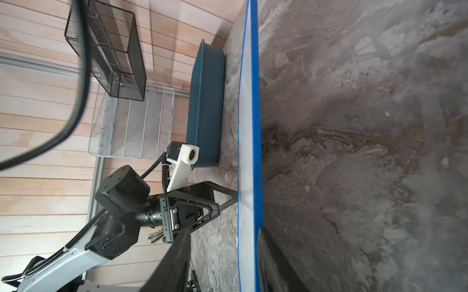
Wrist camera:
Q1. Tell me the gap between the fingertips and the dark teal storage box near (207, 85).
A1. About 40.5 cm.

